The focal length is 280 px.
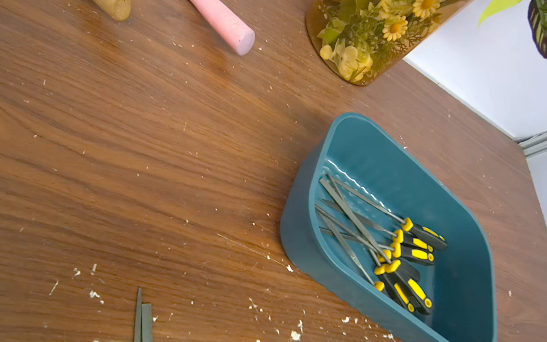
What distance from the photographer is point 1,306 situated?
0.143 m

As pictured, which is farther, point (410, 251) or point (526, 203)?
point (526, 203)

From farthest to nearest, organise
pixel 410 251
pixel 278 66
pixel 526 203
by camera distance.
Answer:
pixel 526 203
pixel 278 66
pixel 410 251

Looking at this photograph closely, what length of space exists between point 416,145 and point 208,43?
360 mm

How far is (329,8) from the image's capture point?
420mm

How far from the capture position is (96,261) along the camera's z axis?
181mm

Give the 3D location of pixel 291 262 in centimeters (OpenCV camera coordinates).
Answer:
(1.6, 8.3, 26.1)

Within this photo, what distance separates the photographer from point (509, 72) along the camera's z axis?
0.612 m

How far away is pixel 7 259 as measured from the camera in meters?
0.154

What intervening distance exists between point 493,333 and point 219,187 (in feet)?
0.985

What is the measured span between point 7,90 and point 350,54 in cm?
38.1

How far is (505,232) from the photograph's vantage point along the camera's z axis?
0.548 m

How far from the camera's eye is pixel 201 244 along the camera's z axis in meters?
0.228

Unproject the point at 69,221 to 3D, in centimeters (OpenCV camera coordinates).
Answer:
(-14.9, 3.4, 18.1)

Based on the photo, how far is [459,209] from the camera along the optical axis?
0.350 m

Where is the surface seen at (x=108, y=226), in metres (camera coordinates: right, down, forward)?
(-0.127, 0.040, 0.194)

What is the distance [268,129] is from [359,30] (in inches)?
7.16

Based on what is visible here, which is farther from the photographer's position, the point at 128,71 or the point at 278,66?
the point at 278,66

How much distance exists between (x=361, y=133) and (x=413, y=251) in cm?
14.4

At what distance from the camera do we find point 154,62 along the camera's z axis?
0.276 m

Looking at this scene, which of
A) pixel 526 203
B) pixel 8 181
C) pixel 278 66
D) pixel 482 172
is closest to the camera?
pixel 8 181

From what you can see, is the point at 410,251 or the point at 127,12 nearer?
the point at 127,12

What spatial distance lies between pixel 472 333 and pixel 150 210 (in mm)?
339
